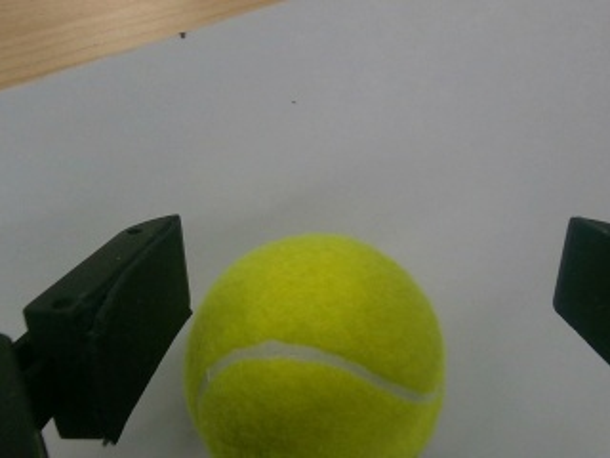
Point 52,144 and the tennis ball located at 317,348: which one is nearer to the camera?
The nearer one is the tennis ball located at 317,348.
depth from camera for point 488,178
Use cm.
Approximately 18.5 centimeters.
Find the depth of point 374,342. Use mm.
83 millimeters.
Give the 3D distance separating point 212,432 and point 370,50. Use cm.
It's about 17.9 centimeters.
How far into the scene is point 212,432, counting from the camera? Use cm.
8.7 centimeters from the camera.
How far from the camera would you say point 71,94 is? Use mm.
164 millimeters or so.
